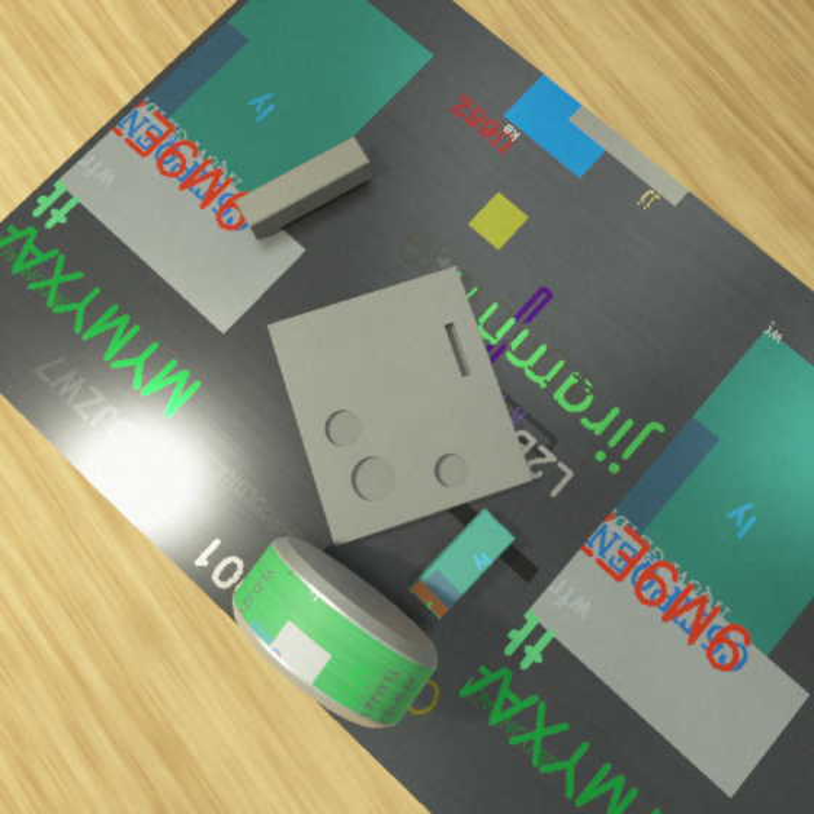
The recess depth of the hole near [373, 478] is 0.4 centimetres.
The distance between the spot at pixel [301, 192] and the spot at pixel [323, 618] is 20.8 centimetres.
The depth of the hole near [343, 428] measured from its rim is 0.3 centimetres.
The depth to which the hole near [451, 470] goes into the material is 0.4 centimetres.
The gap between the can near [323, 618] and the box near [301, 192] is 15.5 centimetres.
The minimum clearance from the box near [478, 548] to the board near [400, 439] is 0.6 centimetres.
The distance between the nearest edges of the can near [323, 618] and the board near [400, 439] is 0.5 centimetres.
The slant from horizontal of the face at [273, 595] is 38 deg.
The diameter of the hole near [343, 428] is 1.8 centimetres.
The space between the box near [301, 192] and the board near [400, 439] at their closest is 4.8 centimetres.
